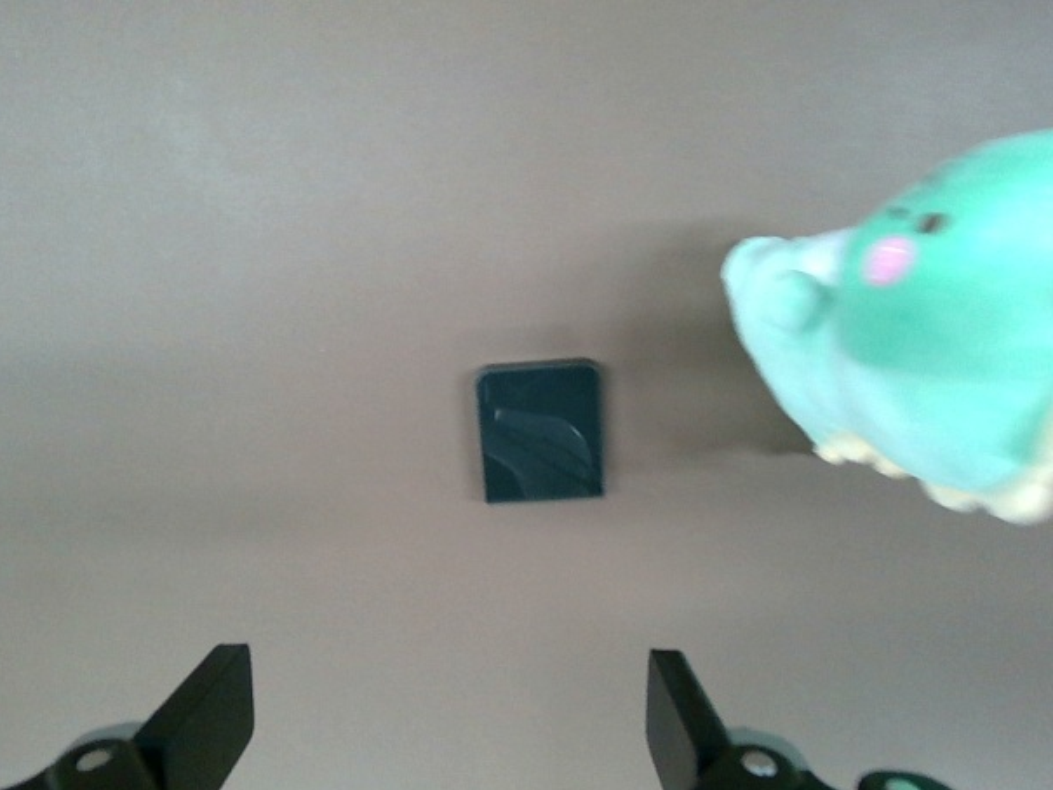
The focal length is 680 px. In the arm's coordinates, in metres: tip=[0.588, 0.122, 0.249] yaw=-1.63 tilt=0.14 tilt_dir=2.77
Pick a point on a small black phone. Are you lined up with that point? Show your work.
Small black phone: pixel (540, 430)
Going straight down, the gripper lands at: (495, 418)
Offset right in the picture ≈ 0.026 m
Offset up in the picture ≈ -0.007 m
Picture right, in the arm's axes = (cos(yaw), sin(yaw)) = (cos(-1.63), sin(-1.63)) = (-0.059, -0.998)
Picture up, in the arm's axes = (-sin(yaw), cos(yaw)) = (0.998, -0.059)
Move = offset right * picture right + offset up * picture up = 0.026 * (-0.059, -0.998) + (-0.007) * (0.998, -0.059) = (-0.009, -0.026) m
Target = tip + move = (0.588, 0.122) + (-0.009, -0.026) = (0.579, 0.096) m
Distance to move = sqrt((-0.009)^2 + (-0.026)^2) = 0.028 m
Lined up (within 0.02 m)? 0.028 >= 0.02, so no
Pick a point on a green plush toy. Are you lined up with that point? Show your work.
Green plush toy: pixel (914, 348)
Going straight down, the gripper lands at: (495, 418)
Offset right in the picture ≈ 0.149 m
Offset up in the picture ≈ 0.064 m
Picture right, in the arm's axes = (cos(yaw), sin(yaw)) = (cos(-1.63), sin(-1.63)) = (-0.059, -0.998)
Picture up, in the arm's axes = (-sin(yaw), cos(yaw)) = (0.998, -0.059)
Move = offset right * picture right + offset up * picture up = 0.149 * (-0.059, -0.998) + 0.064 * (0.998, -0.059) = (0.055, -0.152) m
Target = tip + move = (0.588, 0.122) + (0.055, -0.152) = (0.643, -0.030) m
Distance to move = sqrt(0.055^2 + (-0.152)^2) = 0.162 m
Lined up (within 0.02 m)? 0.162 >= 0.02, so no
